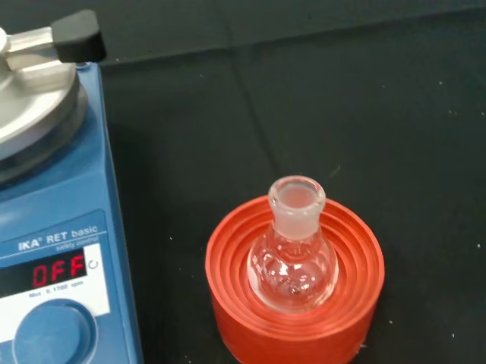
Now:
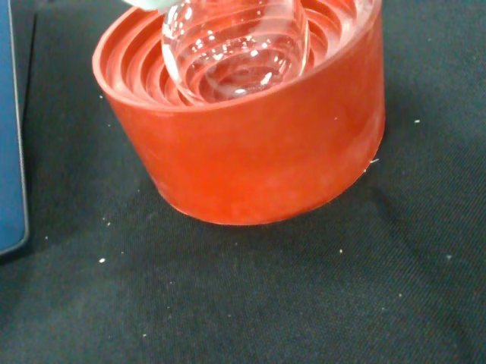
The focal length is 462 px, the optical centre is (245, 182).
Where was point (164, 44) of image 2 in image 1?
[250, 264]
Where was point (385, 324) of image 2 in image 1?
out of view
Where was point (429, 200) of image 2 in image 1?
out of view
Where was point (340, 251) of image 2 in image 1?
out of view
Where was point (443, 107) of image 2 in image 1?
[407, 310]
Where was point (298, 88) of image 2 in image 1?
[336, 332]
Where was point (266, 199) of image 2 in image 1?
out of view
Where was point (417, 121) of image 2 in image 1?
[390, 318]
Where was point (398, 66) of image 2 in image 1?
hidden
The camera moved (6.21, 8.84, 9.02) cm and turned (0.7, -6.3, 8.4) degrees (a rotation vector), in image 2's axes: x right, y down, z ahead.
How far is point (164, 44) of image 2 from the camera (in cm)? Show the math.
In image 1: (250, 264)
Lens distortion: small
With the camera's turn undone = (250, 264) rotated by (-0.7, 6.3, -8.4) degrees = (313, 265)
Disparity in y = 265 - 44 = 221 px
Pixels from centre = 265 - 182 = 83 px
Depth = (focal length * move down - pixels from centre * move ahead) / disparity = (462 * 8.84 - 83 * 9.02) / 221 = (4084.08 - 748.66) / 221 = 3335.42 / 221 = 15.1 cm
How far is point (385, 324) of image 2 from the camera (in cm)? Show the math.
In image 1: out of view, so can't triangulate
Estimated depth ~ 11.8 cm
